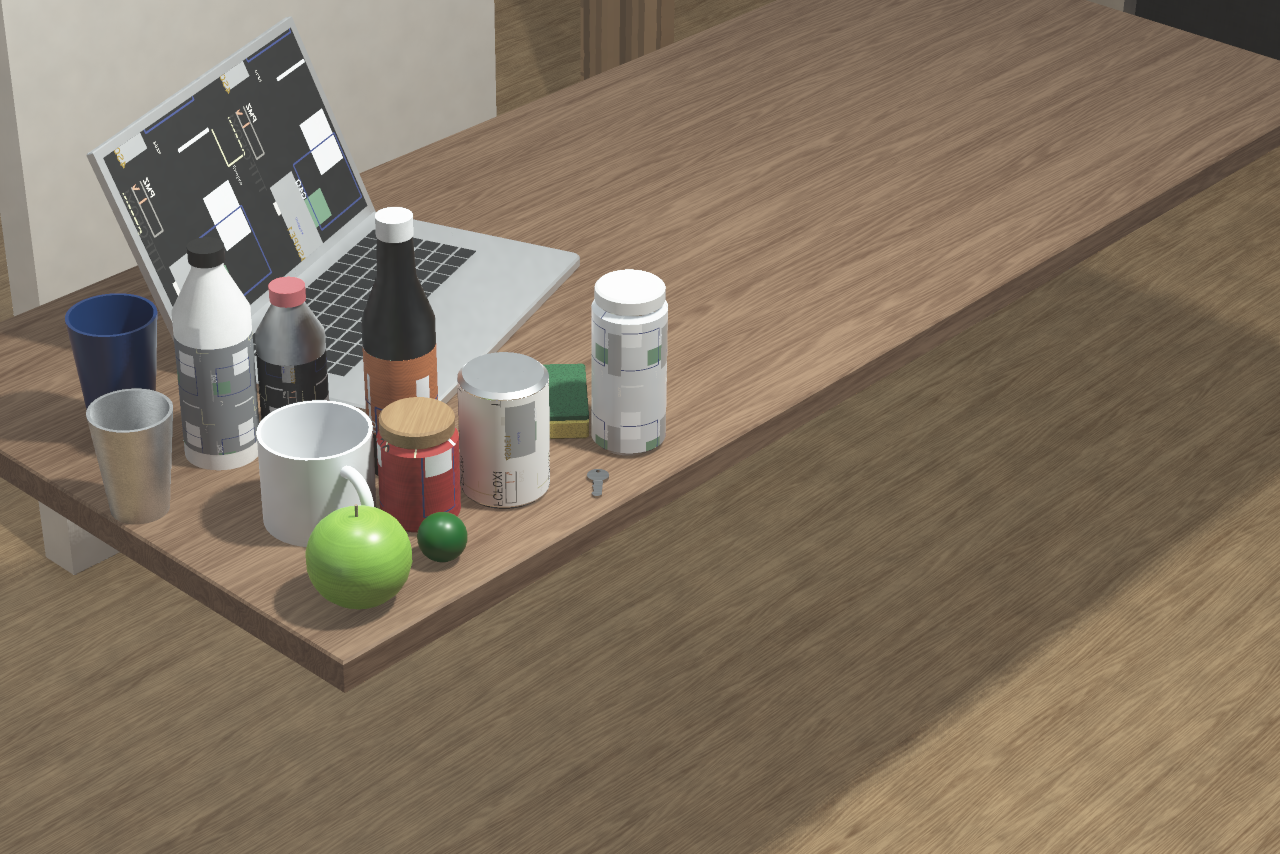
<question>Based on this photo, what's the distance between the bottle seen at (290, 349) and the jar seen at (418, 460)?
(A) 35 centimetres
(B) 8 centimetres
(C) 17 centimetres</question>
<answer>C</answer>
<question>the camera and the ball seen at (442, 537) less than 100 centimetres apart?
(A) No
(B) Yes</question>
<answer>A</answer>
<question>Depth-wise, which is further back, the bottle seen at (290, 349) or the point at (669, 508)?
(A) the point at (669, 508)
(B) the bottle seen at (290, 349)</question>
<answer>A</answer>
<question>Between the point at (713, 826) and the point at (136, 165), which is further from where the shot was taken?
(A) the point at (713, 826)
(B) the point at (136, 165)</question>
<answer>A</answer>
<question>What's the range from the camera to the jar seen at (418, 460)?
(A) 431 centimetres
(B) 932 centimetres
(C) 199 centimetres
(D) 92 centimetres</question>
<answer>C</answer>
